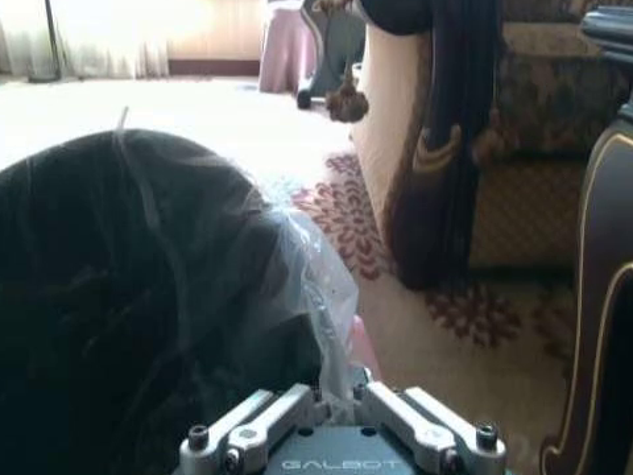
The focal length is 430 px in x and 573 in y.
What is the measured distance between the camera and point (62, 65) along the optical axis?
3216mm

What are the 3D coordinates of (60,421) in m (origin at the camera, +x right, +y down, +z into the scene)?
(-0.131, 0.071, 0.216)

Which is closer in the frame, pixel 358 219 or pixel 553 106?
pixel 553 106

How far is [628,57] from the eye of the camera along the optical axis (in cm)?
48.7

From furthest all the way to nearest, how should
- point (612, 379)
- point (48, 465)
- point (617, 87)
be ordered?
point (617, 87) > point (612, 379) > point (48, 465)

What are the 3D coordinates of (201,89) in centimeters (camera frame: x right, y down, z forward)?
(-79.1, -76.3, 293.7)

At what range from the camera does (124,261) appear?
0.219 meters

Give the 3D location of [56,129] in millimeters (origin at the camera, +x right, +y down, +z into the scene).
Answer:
(-1287, -398, 2088)

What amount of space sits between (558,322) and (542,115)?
35.4 centimetres

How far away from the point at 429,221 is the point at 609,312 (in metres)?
0.507

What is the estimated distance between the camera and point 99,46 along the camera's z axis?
10.539 feet

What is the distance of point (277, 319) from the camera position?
0.671ft

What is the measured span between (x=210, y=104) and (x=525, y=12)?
1.795 meters

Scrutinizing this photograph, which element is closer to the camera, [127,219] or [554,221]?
[127,219]

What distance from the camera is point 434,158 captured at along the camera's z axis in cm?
96.8

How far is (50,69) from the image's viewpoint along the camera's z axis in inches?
127.61

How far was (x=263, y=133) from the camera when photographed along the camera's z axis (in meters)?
2.111

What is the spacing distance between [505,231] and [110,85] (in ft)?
9.482

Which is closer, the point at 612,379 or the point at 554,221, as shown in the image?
the point at 612,379

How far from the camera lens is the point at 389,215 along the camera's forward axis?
3.444 feet

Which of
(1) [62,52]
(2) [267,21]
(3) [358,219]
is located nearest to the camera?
(3) [358,219]

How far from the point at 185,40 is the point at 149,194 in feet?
11.382

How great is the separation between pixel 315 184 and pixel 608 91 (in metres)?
0.948
